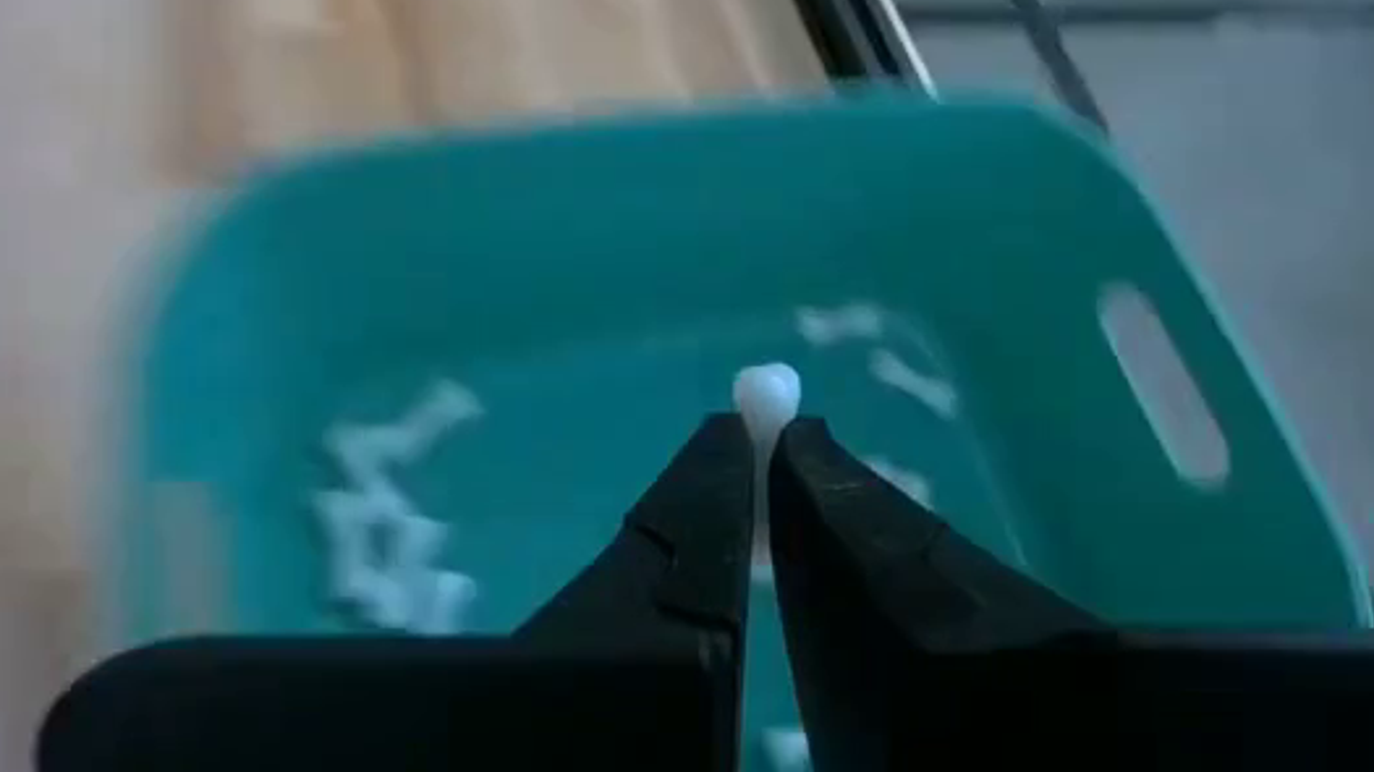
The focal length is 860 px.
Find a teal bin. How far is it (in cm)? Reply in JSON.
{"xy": [647, 247], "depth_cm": 20.2}
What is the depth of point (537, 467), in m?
0.209
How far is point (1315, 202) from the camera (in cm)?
165.4
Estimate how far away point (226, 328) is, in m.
0.147
